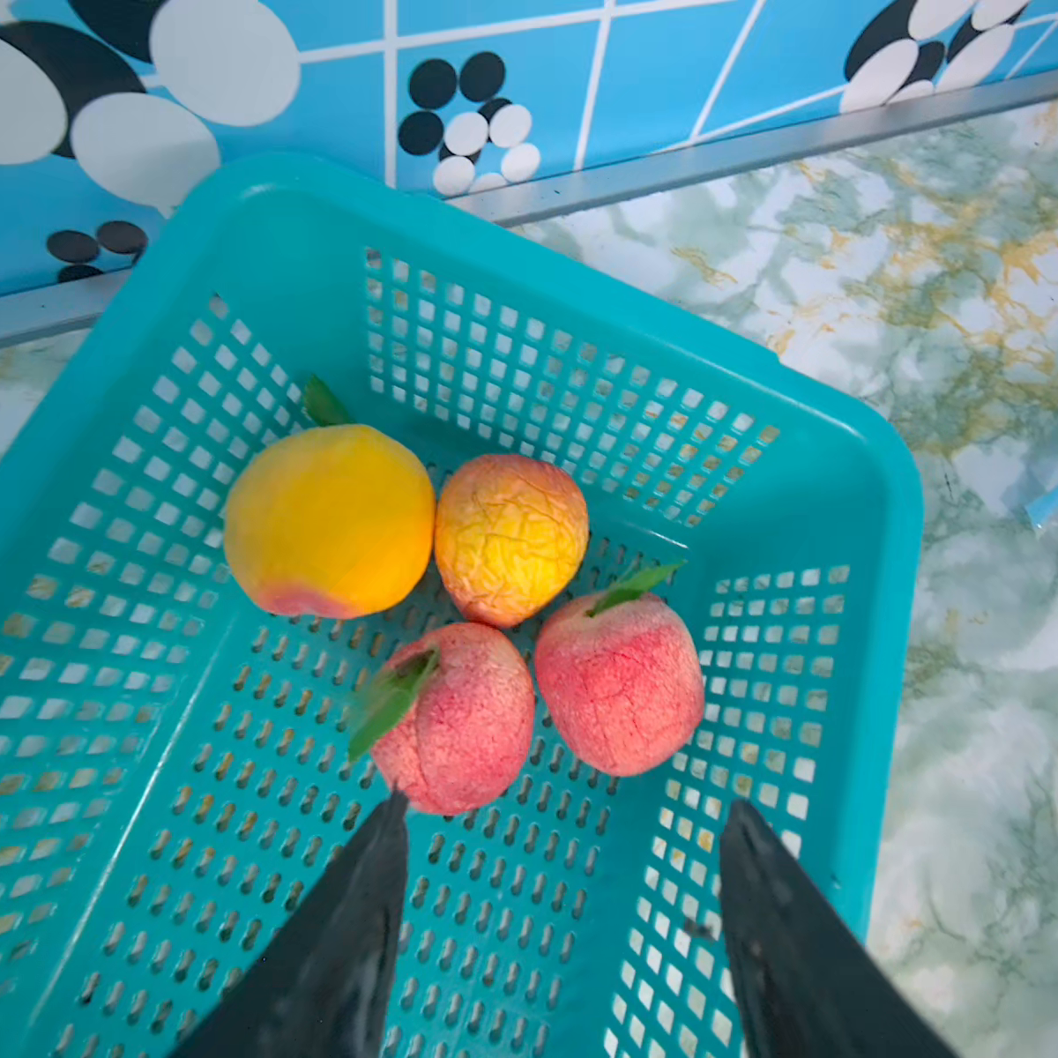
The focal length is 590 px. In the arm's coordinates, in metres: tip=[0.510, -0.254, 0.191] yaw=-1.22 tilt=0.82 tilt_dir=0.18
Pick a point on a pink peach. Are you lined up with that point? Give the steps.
Pink peach: pixel (454, 720)
Where the gripper would land if it went straight down: (491, 770)
Gap right in the image ≈ -0.014 m
Gap up in the image ≈ 0.016 m
Image right, in the arm's axes = (cos(yaw), sin(yaw)) = (cos(-1.22), sin(-1.22)) = (0.344, -0.939)
Image up, in the arm's axes = (-sin(yaw), cos(yaw)) = (0.939, 0.344)
Move = gap right × image right + gap up × image up = -0.014 × (0.344, -0.939) + 0.016 × (0.939, 0.344) = (0.010, 0.019) m
New position = tip + move = (0.510, -0.254) + (0.010, 0.019) = (0.520, -0.235) m
Distance to move = √(0.010² + 0.019²) = 0.021 m
Lined up (within 0.02 m)? 0.021 ≥ 0.02, so no
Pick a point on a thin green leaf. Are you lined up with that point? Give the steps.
Thin green leaf: pixel (390, 701)
Where the gripper would land if it went straight down: (491, 770)
Gap right in the image ≈ -0.037 m
Gap up in the image ≈ 0.022 m
Image right, in the arm's axes = (cos(yaw), sin(yaw)) = (cos(-1.22), sin(-1.22)) = (0.344, -0.939)
Image up, in the arm's axes = (-sin(yaw), cos(yaw)) = (0.939, 0.344)
Move = gap right × image right + gap up × image up = -0.037 × (0.344, -0.939) + 0.022 × (0.939, 0.344) = (0.008, 0.042) m
New position = tip + move = (0.510, -0.254) + (0.008, 0.042) = (0.518, -0.212) m
Distance to move = √(0.008² + 0.042²) = 0.043 m
Lined up (within 0.02 m)? 0.043 ≥ 0.02, so no
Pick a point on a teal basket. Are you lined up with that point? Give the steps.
Teal basket: pixel (266, 194)
Where the gripper would land if it went straight down: (491, 770)
Gap right in the image ≈ -0.087 m
Gap up in the image ≈ 0.175 m
Image right, in the arm's axes = (cos(yaw), sin(yaw)) = (cos(-1.22), sin(-1.22)) = (0.344, -0.939)
Image up, in the arm's axes = (-sin(yaw), cos(yaw)) = (0.939, 0.344)
Move = gap right × image right + gap up × image up = -0.087 × (0.344, -0.939) + 0.175 × (0.939, 0.344) = (0.134, 0.142) m
New position = tip + move = (0.510, -0.254) + (0.134, 0.142) = (0.644, -0.112) m
Distance to move = √(0.134² + 0.142²) = 0.195 m
Lined up (within 0.02 m)? 0.195 ≥ 0.02, so no
